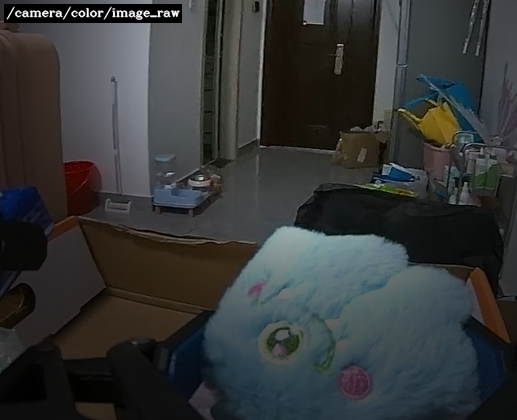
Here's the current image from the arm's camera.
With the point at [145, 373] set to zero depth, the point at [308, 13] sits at four thousand one hundred sixty-two millimetres.
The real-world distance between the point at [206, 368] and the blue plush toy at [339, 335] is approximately thirty-eight millimetres.
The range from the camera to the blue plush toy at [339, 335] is one hundred ten millimetres.
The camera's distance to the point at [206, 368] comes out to one hundred seventeen millimetres.
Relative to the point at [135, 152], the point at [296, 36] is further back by one thousand six hundred five millimetres.
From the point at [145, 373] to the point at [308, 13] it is four thousand six hundred fifty-nine millimetres.
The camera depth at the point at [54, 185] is four hundred fifty millimetres.
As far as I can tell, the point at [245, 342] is one hundred fifteen millimetres from the camera.
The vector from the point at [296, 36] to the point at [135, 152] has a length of two thousand four hundred twenty-three millimetres.
